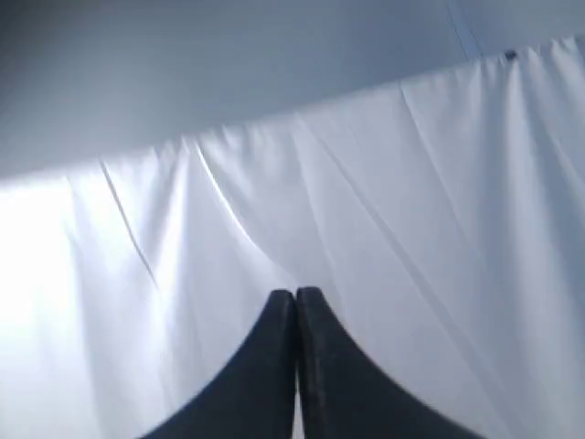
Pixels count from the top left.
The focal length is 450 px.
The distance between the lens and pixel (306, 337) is 9.1 cm.
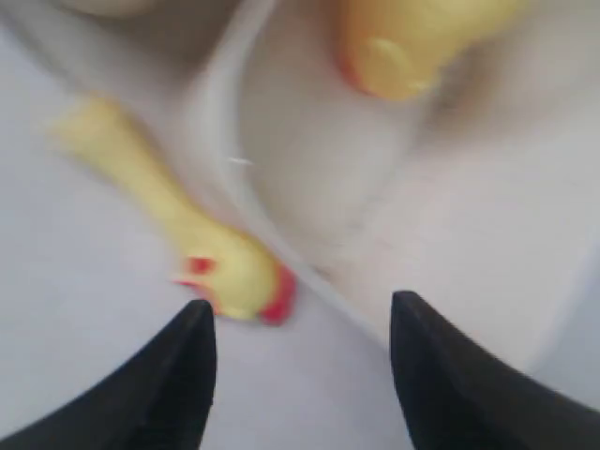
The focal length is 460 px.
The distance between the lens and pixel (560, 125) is 28.1 cm.
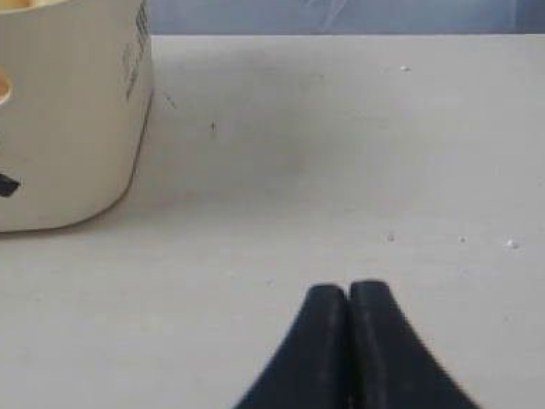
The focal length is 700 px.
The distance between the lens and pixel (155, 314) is 37.0 cm.
